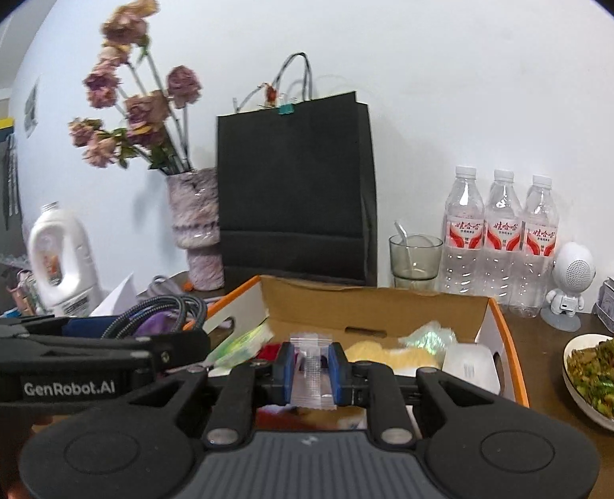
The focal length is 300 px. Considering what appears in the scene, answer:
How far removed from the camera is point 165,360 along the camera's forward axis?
11.4 centimetres

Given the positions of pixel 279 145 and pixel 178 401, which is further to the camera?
pixel 279 145

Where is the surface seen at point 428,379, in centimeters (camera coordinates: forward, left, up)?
(7.8, -3.7, -3.9)

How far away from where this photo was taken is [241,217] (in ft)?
1.57

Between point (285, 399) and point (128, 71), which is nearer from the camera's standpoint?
point (285, 399)

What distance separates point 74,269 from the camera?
37.5 centimetres

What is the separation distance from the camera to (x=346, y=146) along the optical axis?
0.38m

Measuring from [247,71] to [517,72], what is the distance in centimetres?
50.1

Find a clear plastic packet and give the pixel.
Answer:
(310, 371)

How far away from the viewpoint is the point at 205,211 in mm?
525

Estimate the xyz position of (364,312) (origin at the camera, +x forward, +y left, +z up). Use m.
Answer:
(0.384, -0.077, -0.083)

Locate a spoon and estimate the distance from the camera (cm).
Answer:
(402, 231), 48.8 cm

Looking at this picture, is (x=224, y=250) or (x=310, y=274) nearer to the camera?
(x=310, y=274)

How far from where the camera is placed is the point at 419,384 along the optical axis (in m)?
0.08

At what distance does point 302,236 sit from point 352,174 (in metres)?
0.12

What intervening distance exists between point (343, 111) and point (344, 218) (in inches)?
5.82

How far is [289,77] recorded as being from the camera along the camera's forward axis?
492 millimetres

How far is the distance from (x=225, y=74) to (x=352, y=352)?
0.59 meters

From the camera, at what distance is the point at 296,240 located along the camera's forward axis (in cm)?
44.9

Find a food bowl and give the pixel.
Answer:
(597, 375)
